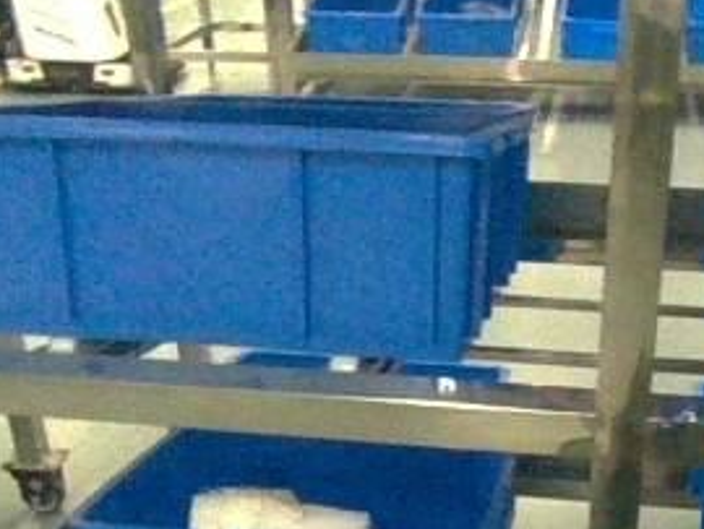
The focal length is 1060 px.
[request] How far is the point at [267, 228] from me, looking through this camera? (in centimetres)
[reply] Maybe 82 centimetres.
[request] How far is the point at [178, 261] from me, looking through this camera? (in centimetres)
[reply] Maybe 84 centimetres.
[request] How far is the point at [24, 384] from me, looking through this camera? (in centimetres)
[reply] Maybe 84 centimetres.
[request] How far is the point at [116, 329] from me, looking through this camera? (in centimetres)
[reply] Maybe 87 centimetres.
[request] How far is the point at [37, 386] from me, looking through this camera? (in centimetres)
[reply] Maybe 84 centimetres.
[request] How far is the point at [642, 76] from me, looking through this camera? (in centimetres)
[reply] Maybe 65 centimetres.
